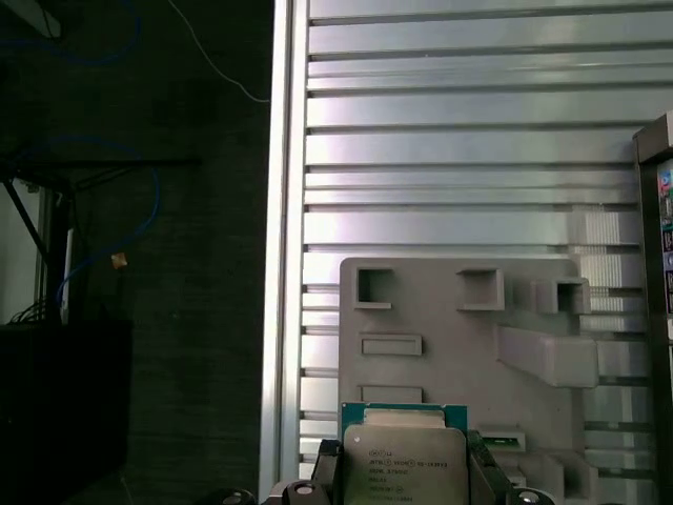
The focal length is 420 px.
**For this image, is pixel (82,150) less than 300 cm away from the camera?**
yes

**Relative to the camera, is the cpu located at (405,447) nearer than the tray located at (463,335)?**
yes

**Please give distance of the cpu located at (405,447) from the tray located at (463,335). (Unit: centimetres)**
25.7 cm

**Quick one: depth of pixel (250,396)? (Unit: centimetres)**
Pixel (250,396) sits about 126.3 cm away.

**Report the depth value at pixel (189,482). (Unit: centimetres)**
Roughly 126.6 cm from the viewpoint.

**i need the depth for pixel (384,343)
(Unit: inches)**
Estimated at 15.2 in.

